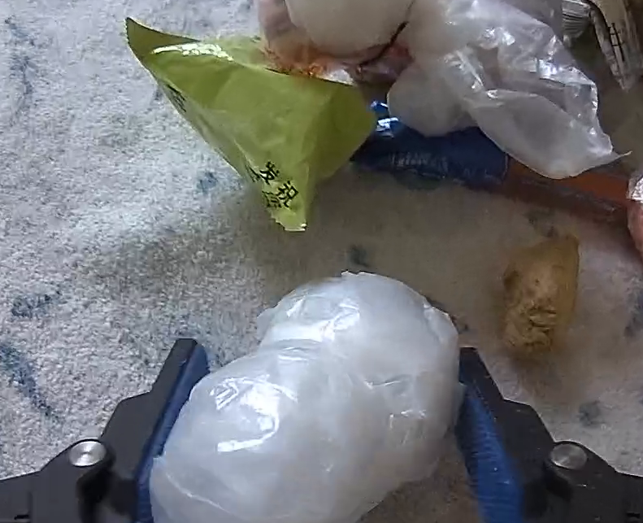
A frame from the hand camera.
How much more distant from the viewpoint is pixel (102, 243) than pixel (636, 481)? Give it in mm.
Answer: 69 millimeters
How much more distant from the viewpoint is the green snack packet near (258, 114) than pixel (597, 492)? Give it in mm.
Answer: 54 millimeters
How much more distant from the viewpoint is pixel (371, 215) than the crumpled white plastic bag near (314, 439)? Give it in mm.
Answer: 76 millimeters
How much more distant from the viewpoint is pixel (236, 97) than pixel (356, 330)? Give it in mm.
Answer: 22 millimeters
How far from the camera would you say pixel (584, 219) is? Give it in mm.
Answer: 164 millimeters
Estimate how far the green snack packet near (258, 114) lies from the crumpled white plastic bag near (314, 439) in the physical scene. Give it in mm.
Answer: 79 millimeters
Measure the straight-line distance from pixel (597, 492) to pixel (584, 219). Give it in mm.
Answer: 121 millimeters
